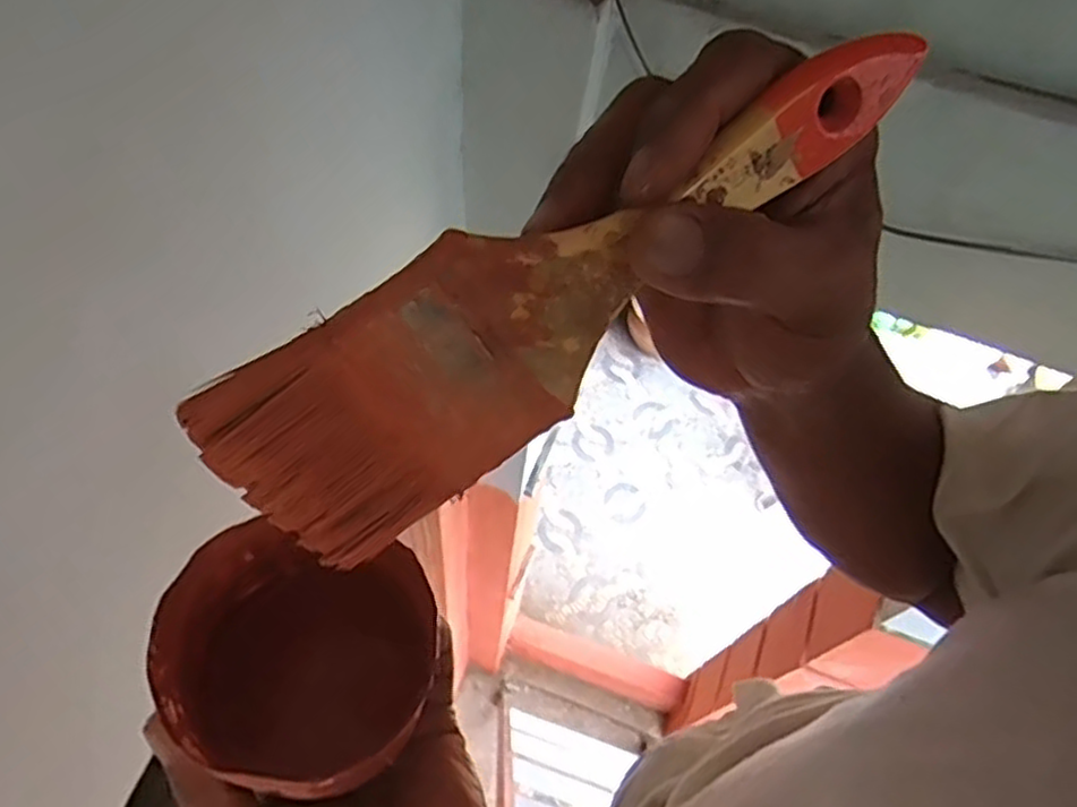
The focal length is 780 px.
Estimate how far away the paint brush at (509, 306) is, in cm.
20.3
